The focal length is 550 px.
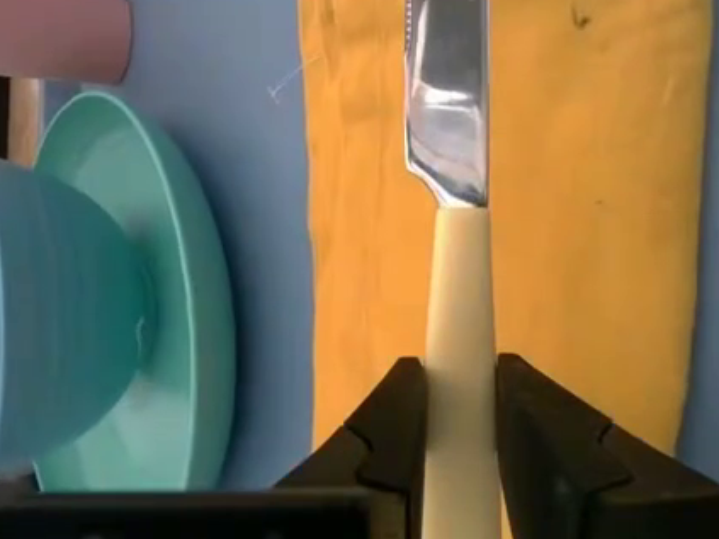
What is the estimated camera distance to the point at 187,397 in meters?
0.278

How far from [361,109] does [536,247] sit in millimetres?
76

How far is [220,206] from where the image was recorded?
10.24 inches

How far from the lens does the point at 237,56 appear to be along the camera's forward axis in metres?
0.248

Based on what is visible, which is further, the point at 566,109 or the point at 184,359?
the point at 184,359

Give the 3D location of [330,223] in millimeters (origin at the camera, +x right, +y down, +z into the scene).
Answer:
(-10, -16, 193)

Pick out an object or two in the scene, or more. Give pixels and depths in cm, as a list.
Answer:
- knife [452,230]: 9.8 cm
- yellow-orange napkin [600,213]: 12.2 cm

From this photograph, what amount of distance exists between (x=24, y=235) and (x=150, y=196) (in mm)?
84

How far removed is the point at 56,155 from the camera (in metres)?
0.345

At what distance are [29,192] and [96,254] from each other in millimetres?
36

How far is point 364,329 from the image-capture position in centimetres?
18.4

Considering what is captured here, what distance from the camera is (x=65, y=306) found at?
23.5 cm

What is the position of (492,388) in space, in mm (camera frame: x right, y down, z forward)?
(24, 21, 95)

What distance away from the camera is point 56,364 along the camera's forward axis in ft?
0.756

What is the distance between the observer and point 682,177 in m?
0.112

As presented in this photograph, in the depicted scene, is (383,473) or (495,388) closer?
(383,473)

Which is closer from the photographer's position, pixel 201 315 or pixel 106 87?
pixel 201 315

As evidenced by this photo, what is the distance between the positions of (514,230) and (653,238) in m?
0.033
